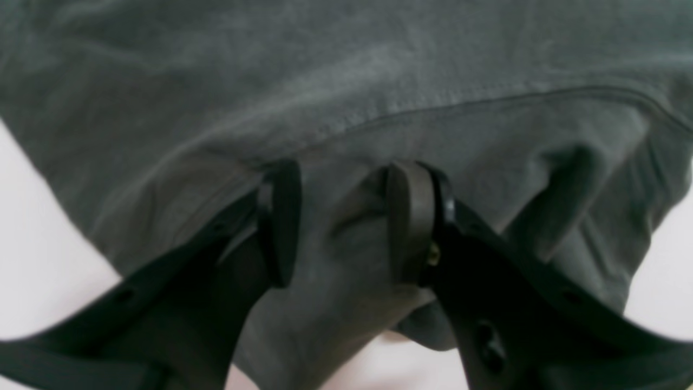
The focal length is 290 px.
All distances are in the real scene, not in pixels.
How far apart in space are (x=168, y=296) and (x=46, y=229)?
13.6 centimetres

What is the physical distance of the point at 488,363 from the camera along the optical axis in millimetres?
69

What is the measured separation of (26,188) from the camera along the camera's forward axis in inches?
5.21

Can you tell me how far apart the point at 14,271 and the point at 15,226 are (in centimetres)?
2.9

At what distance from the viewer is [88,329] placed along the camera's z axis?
0.161 feet

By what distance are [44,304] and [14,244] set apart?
0.035 meters

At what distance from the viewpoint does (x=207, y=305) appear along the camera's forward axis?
7.0 cm

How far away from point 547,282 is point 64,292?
212mm

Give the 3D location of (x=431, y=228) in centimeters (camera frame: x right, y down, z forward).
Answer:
(2.2, 0.9, 8.3)

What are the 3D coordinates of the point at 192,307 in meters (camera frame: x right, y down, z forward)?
(-0.035, 0.024, 0.065)

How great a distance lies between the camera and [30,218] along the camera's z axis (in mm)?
138

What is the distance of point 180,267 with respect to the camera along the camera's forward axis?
0.064 m

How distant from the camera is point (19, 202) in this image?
0.448 ft

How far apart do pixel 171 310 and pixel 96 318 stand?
0.039ft

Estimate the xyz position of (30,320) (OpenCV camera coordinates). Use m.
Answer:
(-0.180, 0.069, 0.161)

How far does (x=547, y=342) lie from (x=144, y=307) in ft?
0.247

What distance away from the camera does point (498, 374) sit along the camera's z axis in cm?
6.6

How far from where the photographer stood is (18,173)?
13.0 cm
